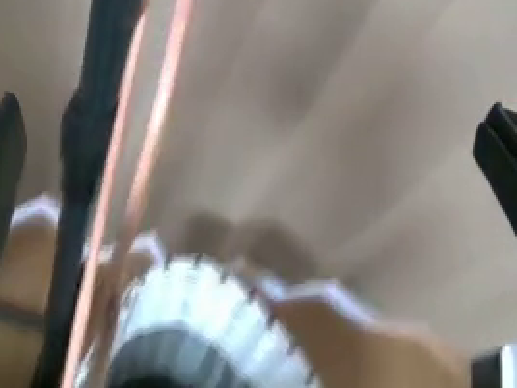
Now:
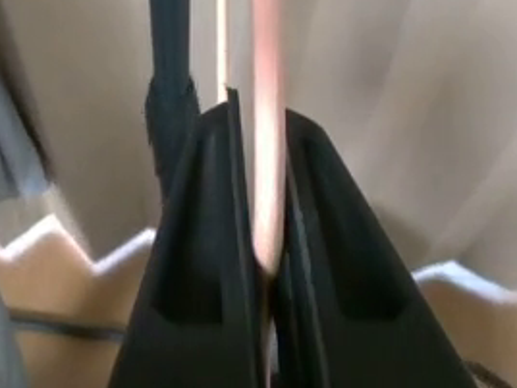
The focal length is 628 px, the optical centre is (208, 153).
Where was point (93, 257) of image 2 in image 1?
out of view
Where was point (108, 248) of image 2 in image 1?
hidden
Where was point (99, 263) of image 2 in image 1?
out of view
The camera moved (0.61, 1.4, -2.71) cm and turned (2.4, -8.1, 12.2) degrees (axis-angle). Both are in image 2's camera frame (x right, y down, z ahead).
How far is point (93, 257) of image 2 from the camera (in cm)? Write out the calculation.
Match in image 1: out of view, so can't triangulate
Estimated depth ~ 112.9 cm
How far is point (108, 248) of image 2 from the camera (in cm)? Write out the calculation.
Match in image 1: hidden, so can't triangulate
Estimated depth ~ 113.9 cm
